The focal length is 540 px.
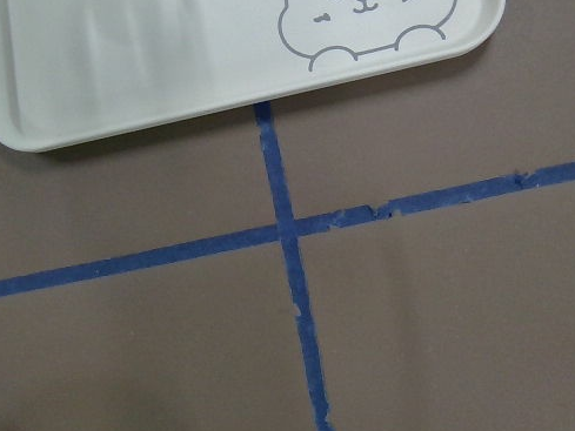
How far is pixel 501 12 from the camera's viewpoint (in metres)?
0.294

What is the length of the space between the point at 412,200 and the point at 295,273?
0.251 ft

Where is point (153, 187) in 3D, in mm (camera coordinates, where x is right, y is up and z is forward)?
(-79, 17, 321)

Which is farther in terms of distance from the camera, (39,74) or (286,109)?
(39,74)

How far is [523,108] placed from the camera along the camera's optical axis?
0.298 m

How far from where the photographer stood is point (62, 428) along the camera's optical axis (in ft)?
1.030

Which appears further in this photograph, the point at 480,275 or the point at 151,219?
the point at 151,219

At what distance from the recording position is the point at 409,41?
307 millimetres

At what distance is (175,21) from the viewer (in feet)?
1.076

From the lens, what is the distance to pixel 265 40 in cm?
31.9

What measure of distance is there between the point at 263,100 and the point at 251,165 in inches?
1.49

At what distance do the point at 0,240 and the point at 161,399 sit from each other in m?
0.138

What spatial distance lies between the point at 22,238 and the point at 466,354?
0.264 m

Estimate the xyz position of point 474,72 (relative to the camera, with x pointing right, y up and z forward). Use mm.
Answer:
(105, 81, 303)

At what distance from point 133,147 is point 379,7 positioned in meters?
0.167

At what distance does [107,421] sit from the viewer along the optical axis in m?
0.311

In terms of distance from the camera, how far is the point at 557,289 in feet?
0.941

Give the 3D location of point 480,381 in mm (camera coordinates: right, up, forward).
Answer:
(101, -87, 287)

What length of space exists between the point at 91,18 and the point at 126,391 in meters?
0.226

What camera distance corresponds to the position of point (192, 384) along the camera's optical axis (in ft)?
1.006

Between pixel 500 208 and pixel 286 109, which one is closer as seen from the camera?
pixel 500 208
